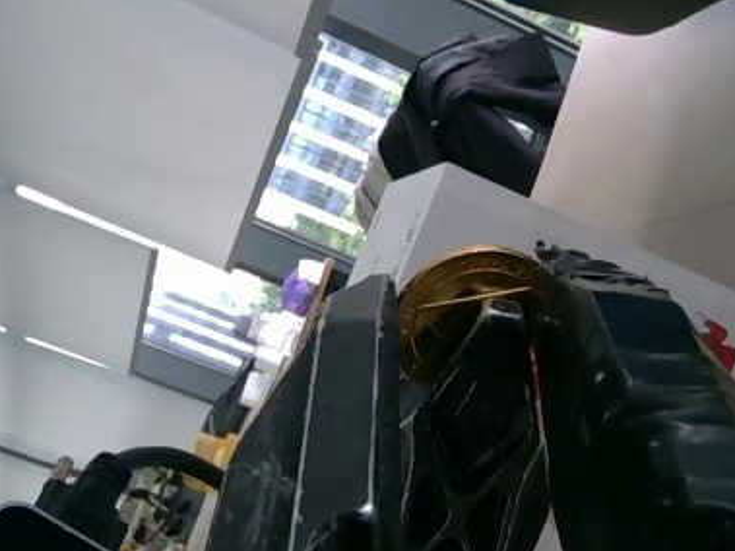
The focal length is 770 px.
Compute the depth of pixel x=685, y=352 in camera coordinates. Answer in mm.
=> Roughly 67 mm from the viewpoint.
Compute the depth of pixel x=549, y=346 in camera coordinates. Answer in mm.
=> Roughly 82 mm from the viewpoint.
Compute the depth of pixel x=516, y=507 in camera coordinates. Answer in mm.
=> Roughly 90 mm from the viewpoint.
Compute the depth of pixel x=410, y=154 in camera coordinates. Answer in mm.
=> Roughly 855 mm from the viewpoint.
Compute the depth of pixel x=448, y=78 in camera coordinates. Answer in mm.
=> Roughly 808 mm from the viewpoint.
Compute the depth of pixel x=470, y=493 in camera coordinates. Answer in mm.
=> Roughly 90 mm from the viewpoint.
